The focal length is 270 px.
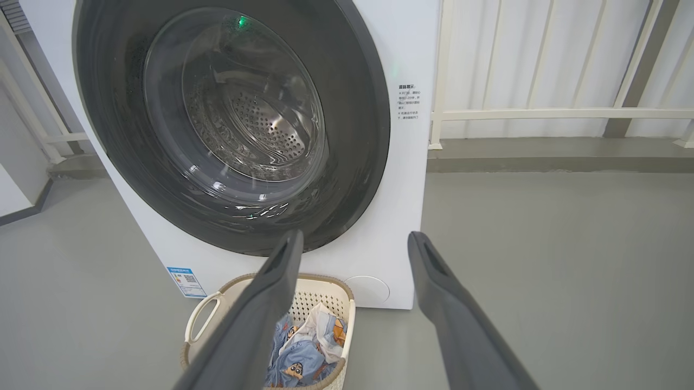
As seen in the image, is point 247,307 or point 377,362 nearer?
point 247,307

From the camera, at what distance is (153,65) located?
390 millimetres

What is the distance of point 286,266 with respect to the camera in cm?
8.4

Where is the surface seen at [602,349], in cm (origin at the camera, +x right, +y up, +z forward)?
(50.4, -30.9, 50.1)

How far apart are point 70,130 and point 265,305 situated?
5.728 feet

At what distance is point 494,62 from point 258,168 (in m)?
1.112

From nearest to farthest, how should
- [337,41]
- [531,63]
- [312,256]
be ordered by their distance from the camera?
[337,41] → [312,256] → [531,63]

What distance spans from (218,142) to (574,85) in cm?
140.1

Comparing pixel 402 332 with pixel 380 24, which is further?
pixel 402 332

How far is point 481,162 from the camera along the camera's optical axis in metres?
1.182

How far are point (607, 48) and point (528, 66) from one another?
0.960ft

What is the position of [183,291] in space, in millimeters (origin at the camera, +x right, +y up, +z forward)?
(-396, -243, 658)

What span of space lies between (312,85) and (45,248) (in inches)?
47.14

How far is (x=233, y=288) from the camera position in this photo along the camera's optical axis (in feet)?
1.829

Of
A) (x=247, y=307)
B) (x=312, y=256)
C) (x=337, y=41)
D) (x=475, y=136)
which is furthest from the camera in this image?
(x=475, y=136)

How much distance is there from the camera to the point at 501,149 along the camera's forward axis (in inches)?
47.94

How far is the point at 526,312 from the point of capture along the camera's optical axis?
0.588 metres

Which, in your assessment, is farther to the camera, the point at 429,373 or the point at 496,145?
the point at 496,145

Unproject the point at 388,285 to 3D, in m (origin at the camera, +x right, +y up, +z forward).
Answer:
(0.089, -0.192, 0.558)

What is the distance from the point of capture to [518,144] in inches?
49.19

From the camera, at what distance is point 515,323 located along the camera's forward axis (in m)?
0.567

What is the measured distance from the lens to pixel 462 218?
2.984 feet

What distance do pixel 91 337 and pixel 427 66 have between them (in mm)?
898
